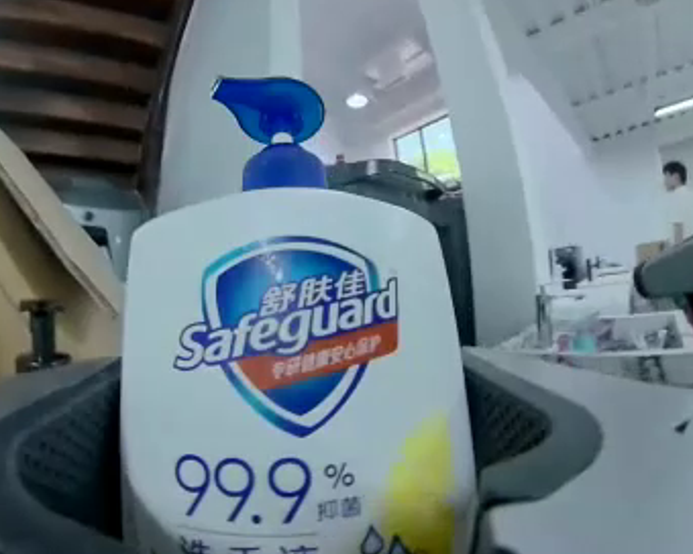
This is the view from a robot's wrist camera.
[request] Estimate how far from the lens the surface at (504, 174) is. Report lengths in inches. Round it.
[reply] 41 in
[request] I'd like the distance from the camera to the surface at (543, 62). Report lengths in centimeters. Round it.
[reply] 231 cm
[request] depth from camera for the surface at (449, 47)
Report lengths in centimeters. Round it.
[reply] 111 cm
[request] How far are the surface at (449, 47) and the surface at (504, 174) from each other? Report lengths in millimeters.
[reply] 631 mm
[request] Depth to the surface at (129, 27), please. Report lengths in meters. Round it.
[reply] 0.98 m
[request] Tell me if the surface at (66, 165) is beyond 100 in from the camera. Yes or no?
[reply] No
